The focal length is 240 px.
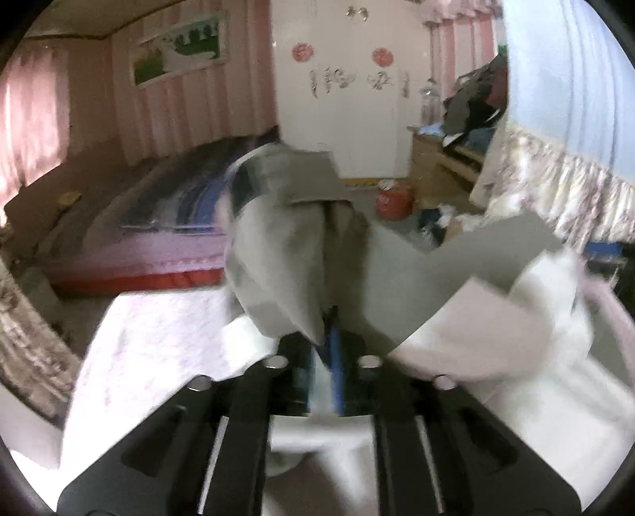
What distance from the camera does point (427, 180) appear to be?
1.630m

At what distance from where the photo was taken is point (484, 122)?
1.028m

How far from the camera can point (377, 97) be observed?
1955mm

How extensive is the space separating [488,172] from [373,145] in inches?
62.87

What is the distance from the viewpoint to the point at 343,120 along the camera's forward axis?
2.072m

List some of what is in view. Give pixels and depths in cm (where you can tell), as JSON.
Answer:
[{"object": "white wardrobe", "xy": [346, 119], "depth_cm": 206.7}, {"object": "cluttered wooden desk", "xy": [447, 158], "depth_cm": 133.8}, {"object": "large white-and-grey garment", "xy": [278, 245]}, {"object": "pink patterned sheet", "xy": [158, 349], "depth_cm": 24.8}, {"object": "red container", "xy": [396, 200], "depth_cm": 180.6}]

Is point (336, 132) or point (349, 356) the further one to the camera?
point (336, 132)

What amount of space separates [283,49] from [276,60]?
0.461ft

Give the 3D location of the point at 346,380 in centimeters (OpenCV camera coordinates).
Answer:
(1.0, 4.2, 7.5)

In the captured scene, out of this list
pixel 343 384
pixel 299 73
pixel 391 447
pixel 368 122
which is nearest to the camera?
pixel 391 447

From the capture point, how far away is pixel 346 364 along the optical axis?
0.082m

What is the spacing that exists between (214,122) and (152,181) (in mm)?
1345

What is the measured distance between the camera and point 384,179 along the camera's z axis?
246.2 centimetres

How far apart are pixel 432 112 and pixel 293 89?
1368 millimetres

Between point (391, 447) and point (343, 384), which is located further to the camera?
point (343, 384)

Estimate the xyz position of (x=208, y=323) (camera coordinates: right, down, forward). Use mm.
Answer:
(-142, 89, 286)

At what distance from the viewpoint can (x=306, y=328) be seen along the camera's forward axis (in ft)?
0.353

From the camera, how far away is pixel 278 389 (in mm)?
72
